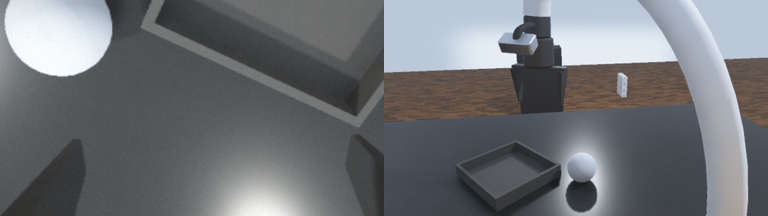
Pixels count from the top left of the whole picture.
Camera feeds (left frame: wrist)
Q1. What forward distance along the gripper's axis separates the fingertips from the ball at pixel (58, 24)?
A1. Approx. 115 mm.

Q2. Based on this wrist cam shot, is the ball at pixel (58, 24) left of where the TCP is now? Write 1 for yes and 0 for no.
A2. 1

